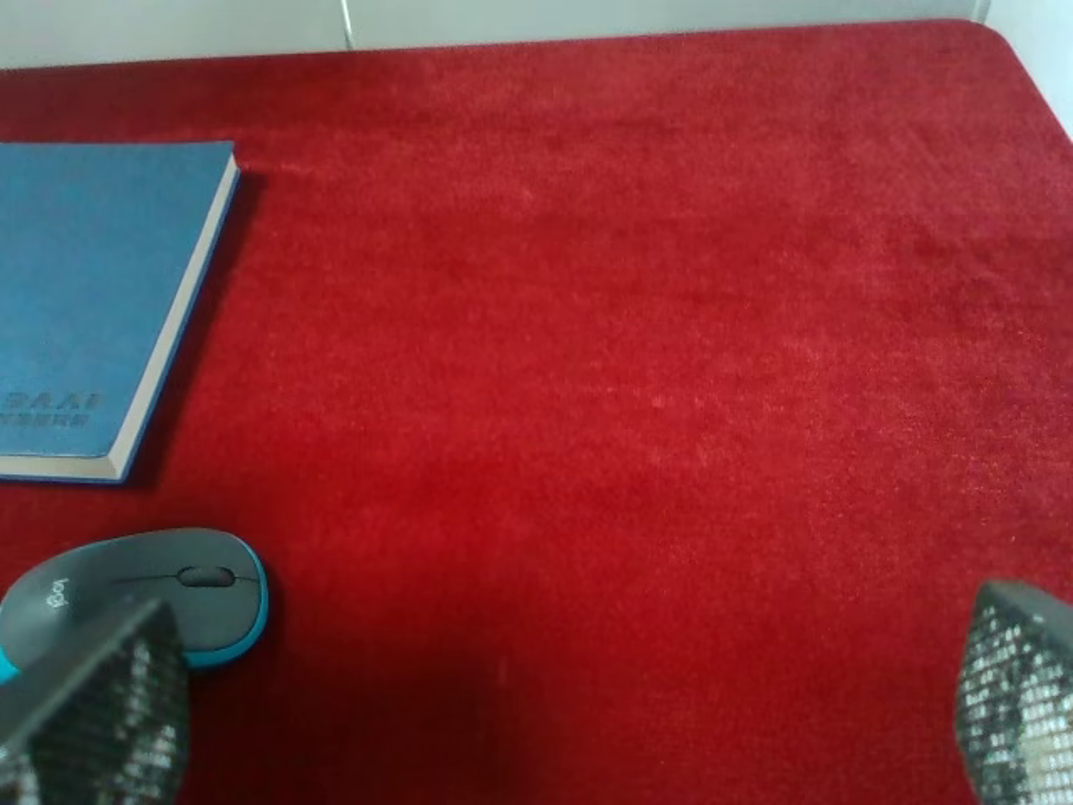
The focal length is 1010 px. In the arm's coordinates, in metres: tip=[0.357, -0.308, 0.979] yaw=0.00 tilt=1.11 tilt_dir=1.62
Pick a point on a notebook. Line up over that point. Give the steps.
Notebook: pixel (93, 321)
Where the gripper would land: below the picture
Error right in the picture ≈ -0.224 m
Error up in the picture ≈ 0.281 m
Picture right, in the arm's axes = (cos(yaw), sin(yaw)) = (cos(0.00), sin(0.00)) = (1.000, 0.000)
Picture up, in the arm's axes = (-sin(yaw), cos(yaw)) = (0.000, 1.000)
Move = error right * picture right + error up * picture up = -0.224 * (1.000, 0.000) + 0.281 * (0.000, 1.000) = (-0.224, 0.281) m
Target = tip + move = (0.357, -0.308) + (-0.224, 0.281) = (0.133, -0.027) m
Distance to move = sqrt((-0.224)^2 + 0.281^2) = 0.359 m
Lined up before the move (within 0.02 m)? 0.359 >= 0.02, so no
